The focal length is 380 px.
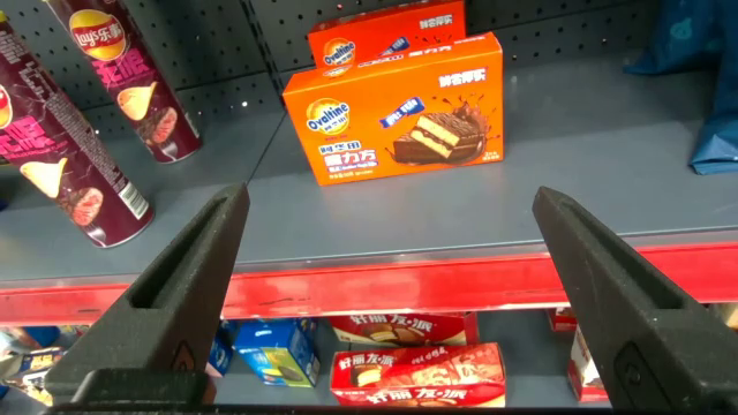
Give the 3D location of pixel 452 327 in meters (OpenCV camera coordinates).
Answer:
(0.126, 0.187, 0.562)

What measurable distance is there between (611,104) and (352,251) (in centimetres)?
29.9

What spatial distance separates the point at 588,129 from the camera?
13.91 inches

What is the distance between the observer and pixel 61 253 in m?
0.40

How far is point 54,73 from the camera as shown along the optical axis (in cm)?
54.4

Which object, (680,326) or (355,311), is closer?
(680,326)

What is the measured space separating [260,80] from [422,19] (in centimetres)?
23.2

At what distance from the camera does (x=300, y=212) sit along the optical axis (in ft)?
1.16

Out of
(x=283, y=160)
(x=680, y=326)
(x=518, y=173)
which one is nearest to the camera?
(x=680, y=326)

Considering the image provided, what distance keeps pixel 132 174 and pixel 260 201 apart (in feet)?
0.77

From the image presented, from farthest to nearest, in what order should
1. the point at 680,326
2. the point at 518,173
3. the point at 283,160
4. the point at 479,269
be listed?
the point at 283,160 > the point at 518,173 > the point at 479,269 > the point at 680,326

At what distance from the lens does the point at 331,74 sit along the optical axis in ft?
1.05

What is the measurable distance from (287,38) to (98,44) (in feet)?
0.67

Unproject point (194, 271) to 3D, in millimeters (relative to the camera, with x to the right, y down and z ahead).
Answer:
(-39, 15, 84)

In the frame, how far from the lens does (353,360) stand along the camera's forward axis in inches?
21.00

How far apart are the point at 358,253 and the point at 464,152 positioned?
136 millimetres

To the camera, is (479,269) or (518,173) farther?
(518,173)

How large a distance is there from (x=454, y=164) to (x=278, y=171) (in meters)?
0.19

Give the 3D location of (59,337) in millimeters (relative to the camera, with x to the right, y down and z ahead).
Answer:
(-663, 291, 807)

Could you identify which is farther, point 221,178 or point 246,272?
point 221,178

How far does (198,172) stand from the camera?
0.46 meters

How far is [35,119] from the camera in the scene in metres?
0.30

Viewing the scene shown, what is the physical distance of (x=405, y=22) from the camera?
42.4cm
